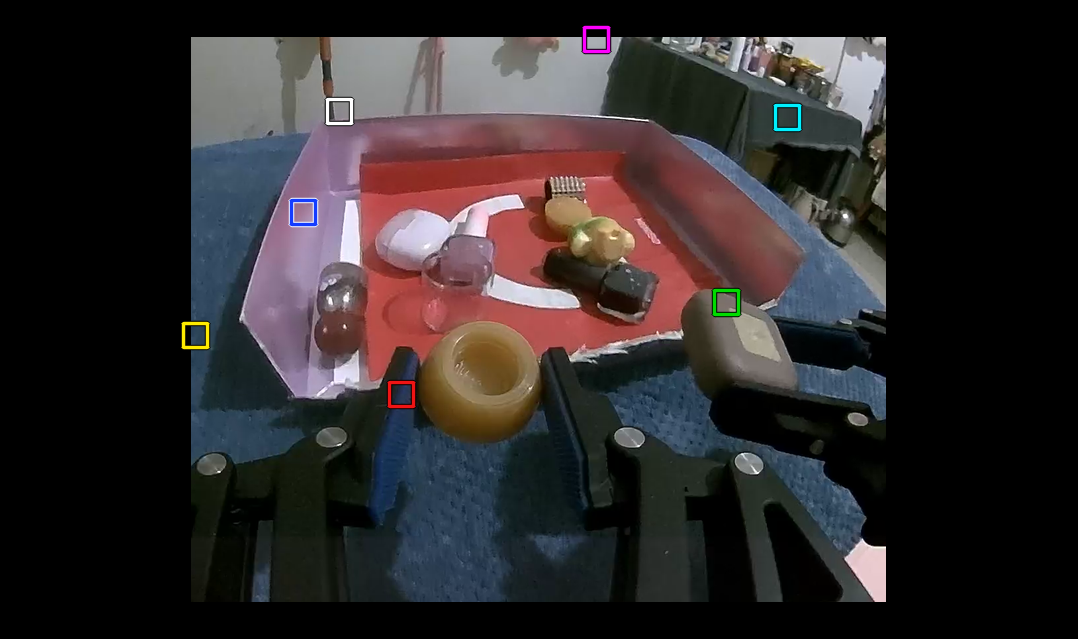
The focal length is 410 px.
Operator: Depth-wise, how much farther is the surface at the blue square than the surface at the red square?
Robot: about 13.3 cm
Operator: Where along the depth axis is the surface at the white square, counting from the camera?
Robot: about 115.2 cm
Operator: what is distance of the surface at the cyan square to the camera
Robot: about 113.7 cm
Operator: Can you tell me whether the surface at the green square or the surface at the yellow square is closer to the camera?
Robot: the surface at the green square
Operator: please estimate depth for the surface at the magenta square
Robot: about 134.7 cm
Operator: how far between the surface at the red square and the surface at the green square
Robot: about 12.0 cm
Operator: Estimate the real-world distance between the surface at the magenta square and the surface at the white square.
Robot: about 104.2 cm
